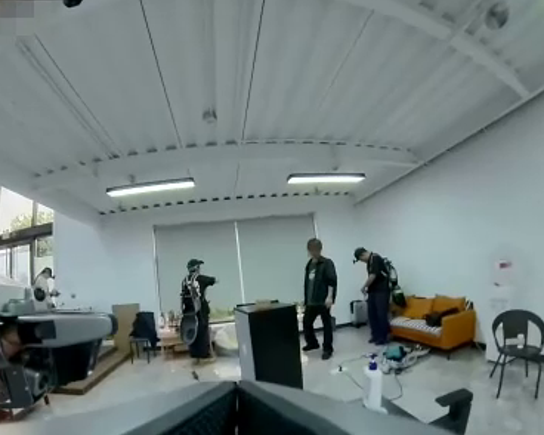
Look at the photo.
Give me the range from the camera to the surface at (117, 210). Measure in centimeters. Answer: About 395.4 centimeters
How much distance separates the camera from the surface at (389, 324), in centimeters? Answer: About 307.6 centimeters
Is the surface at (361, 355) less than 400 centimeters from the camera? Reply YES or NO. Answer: YES
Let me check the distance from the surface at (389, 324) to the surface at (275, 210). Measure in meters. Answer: About 2.971 meters
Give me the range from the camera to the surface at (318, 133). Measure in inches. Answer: About 107.8 inches
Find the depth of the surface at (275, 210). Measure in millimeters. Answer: About 4709 millimeters
